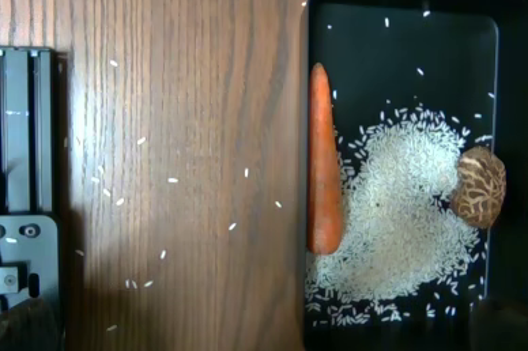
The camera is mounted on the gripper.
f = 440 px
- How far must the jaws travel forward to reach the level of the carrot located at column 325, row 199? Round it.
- 20 centimeters in the pointing direction.
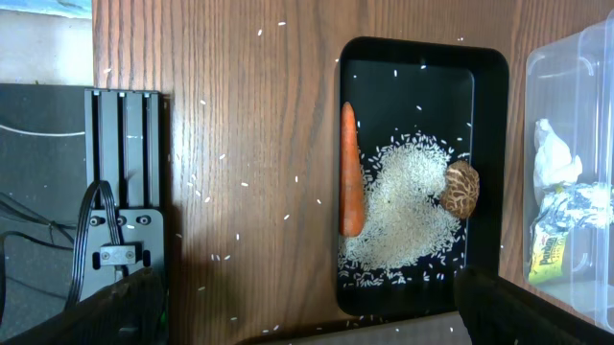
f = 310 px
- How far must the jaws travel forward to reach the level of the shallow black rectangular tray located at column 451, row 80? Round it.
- 29 centimeters in the pointing direction.
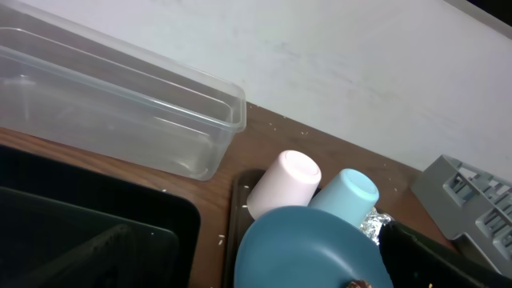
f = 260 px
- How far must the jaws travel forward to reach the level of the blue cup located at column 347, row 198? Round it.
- 18 centimeters in the pointing direction.
